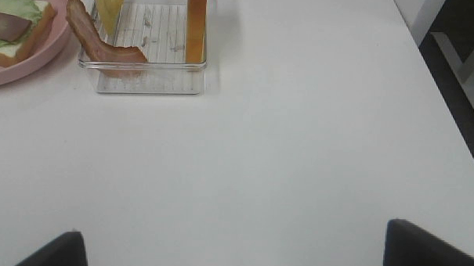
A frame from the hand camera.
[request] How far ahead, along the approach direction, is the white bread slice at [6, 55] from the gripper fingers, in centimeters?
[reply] 34.8
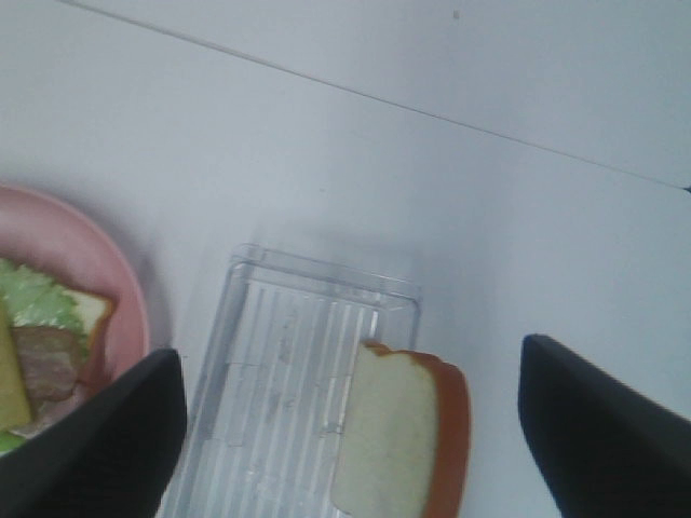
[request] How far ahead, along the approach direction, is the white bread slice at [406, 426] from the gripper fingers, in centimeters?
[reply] 14.1
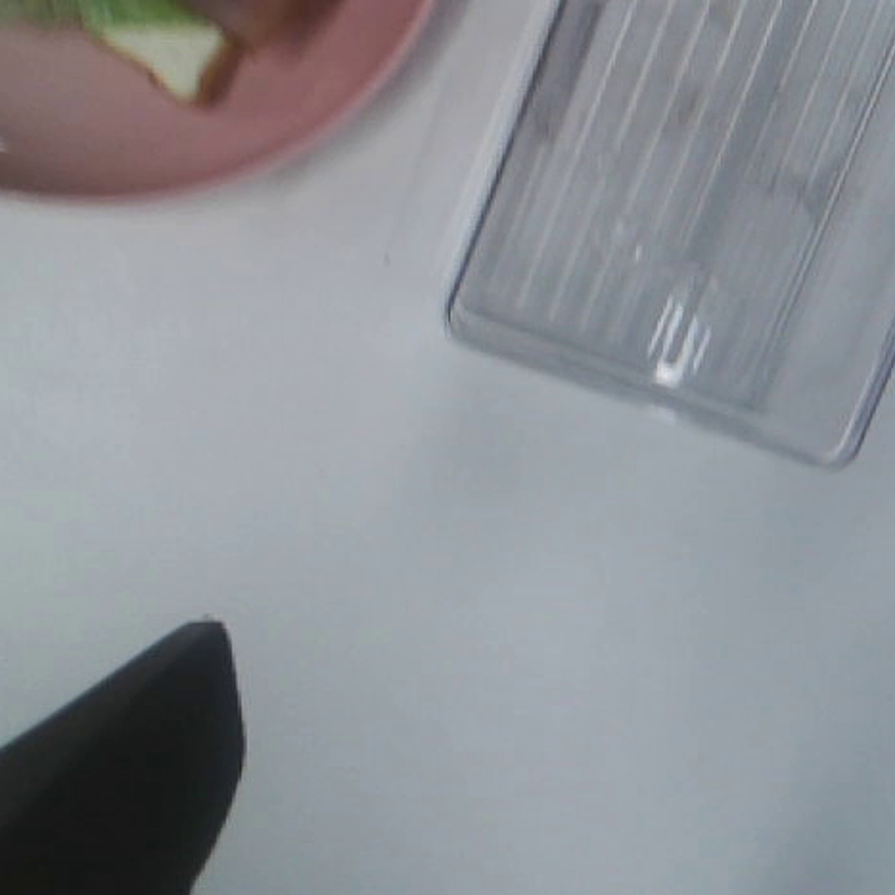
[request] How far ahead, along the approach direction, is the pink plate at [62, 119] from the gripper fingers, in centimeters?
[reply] 18.8
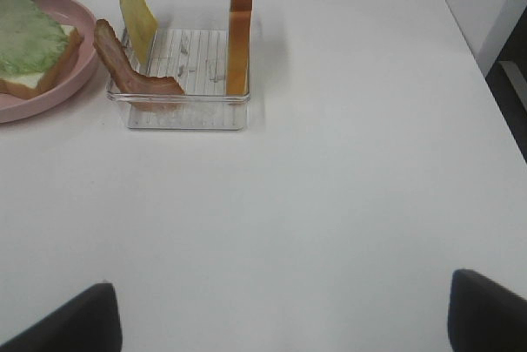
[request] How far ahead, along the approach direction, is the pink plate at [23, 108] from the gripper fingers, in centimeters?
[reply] 32.2
